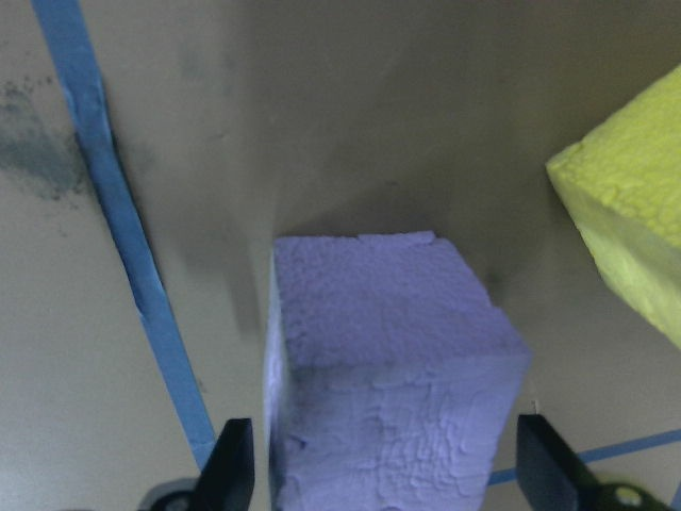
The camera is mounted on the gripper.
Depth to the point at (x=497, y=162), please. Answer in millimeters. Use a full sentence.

In this image, the depth of the point at (x=497, y=162) is roughly 151 mm.

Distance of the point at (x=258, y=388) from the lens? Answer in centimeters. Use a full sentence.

In camera coordinates, the point at (x=258, y=388) has a depth of 18.0 cm.

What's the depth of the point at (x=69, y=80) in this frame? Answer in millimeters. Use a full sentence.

Relative to the camera, the point at (x=69, y=80) sits at a depth of 120 mm.

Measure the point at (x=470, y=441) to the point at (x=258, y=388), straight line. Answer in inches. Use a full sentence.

As the crow flies, the point at (x=470, y=441) to the point at (x=258, y=388) is 3.4 in.

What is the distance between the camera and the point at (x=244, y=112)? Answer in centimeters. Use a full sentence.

Relative to the camera, the point at (x=244, y=112) sits at a depth of 13.1 cm.

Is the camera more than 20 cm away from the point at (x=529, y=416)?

nope

